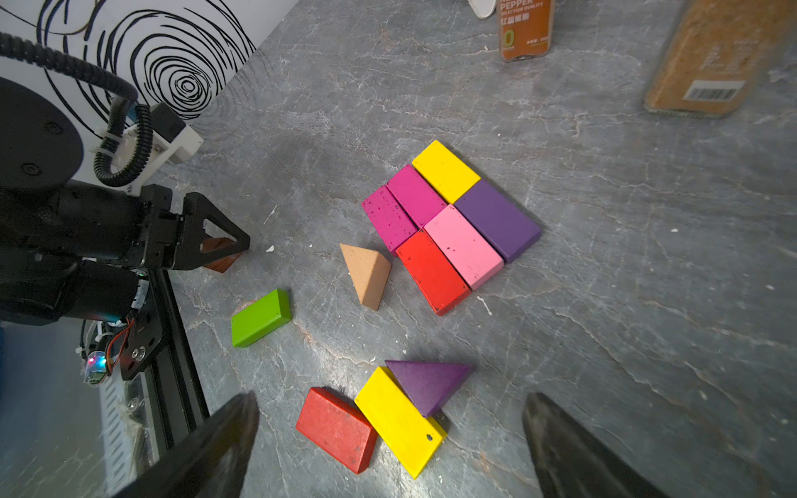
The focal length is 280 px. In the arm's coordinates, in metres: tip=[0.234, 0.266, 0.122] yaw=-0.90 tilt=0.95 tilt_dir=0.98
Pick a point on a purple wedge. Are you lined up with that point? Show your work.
Purple wedge: pixel (426, 383)
Spot straight below the gripper: (450, 397)
Error right in the image ≈ -0.014 m
Error up in the image ≈ 0.007 m
Image right, in the arm's axes = (cos(yaw), sin(yaw)) = (cos(-0.90), sin(-0.90)) = (0.622, -0.783)
Image up, in the arm's axes = (-sin(yaw), cos(yaw)) = (0.783, 0.622)
Move = error right × image right + error up × image up = -0.014 × (0.622, -0.783) + 0.007 × (0.783, 0.622) = (-0.003, 0.015) m
Target = tip + move = (0.234, 0.266) + (-0.003, 0.015) = (0.231, 0.281) m
Distance to move = √((-0.003)² + 0.015²) = 0.015 m
Lined up (within 0.02 m)? 0.015 < 0.02, so yes
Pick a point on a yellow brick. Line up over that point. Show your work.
Yellow brick: pixel (399, 424)
Spot straight below the gripper: (450, 397)
Error right in the image ≈ -0.038 m
Error up in the image ≈ -0.016 m
Image right, in the arm's axes = (cos(yaw), sin(yaw)) = (cos(-0.90), sin(-0.90)) = (0.622, -0.783)
Image up, in the arm's axes = (-sin(yaw), cos(yaw)) = (0.783, 0.622)
Move = error right × image right + error up × image up = -0.038 × (0.622, -0.783) + (-0.016) × (0.783, 0.622) = (-0.036, 0.020) m
Target = tip + move = (0.234, 0.266) + (-0.036, 0.020) = (0.198, 0.286) m
Distance to move = √((-0.036)² + 0.020²) = 0.041 m
Lined up already (within 0.02 m)? 0.041 ≥ 0.02, so no
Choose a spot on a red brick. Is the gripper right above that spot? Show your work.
Red brick: pixel (336, 428)
Spot straight below the gripper: (450, 397)
Error right in the image ≈ -0.086 m
Error up in the image ≈ -0.021 m
Image right, in the arm's axes = (cos(yaw), sin(yaw)) = (cos(-0.90), sin(-0.90)) = (0.622, -0.783)
Image up, in the arm's axes = (-sin(yaw), cos(yaw)) = (0.783, 0.622)
Move = error right × image right + error up × image up = -0.086 × (0.622, -0.783) + (-0.021) × (0.783, 0.622) = (-0.070, 0.054) m
Target = tip + move = (0.234, 0.266) + (-0.070, 0.054) = (0.164, 0.320) m
Distance to move = √((-0.070)² + 0.054²) = 0.088 m
Lined up (within 0.02 m)? 0.088 ≥ 0.02, so no
